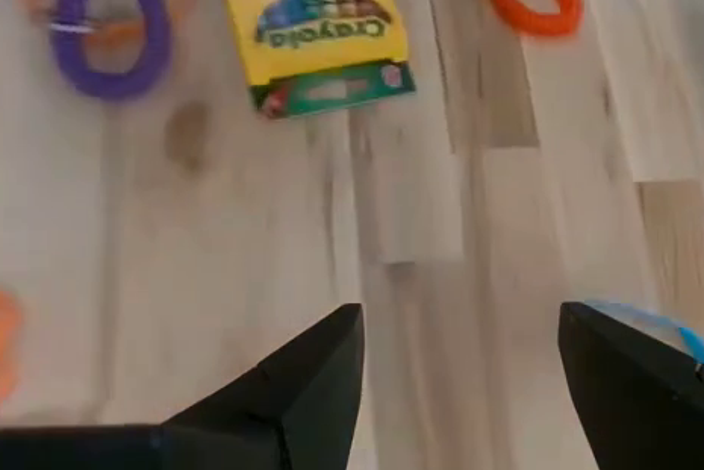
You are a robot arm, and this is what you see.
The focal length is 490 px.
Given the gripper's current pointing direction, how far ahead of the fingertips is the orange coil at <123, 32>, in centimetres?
12.0 centimetres
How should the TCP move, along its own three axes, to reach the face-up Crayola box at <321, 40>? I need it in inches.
left: 2.2 inches; up: 2.3 inches; forward: 5.0 inches
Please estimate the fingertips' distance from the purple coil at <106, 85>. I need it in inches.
6.8 inches
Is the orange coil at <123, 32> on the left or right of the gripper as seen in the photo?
left
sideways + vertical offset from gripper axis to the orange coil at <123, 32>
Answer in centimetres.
left: 13.6 centimetres; up: 6.3 centimetres
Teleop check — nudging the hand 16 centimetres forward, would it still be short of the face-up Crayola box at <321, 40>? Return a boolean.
false
